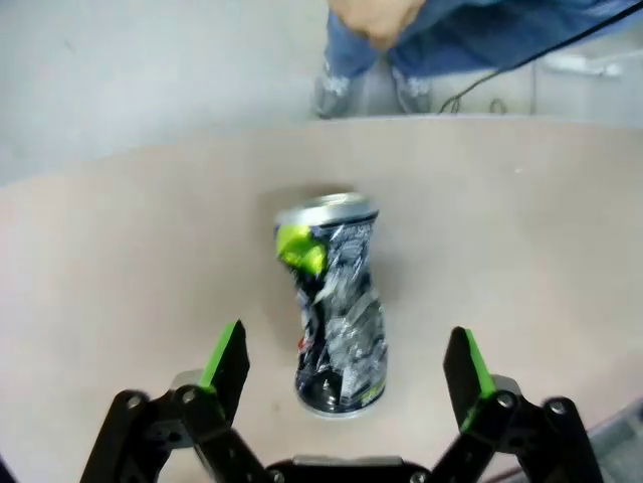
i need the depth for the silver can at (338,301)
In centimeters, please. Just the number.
16.7
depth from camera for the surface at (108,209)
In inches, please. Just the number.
7.5
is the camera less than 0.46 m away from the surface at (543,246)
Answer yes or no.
Yes.
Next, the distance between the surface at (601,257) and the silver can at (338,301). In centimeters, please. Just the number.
22.2
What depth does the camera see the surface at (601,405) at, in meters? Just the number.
0.270
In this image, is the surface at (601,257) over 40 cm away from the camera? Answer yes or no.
No.
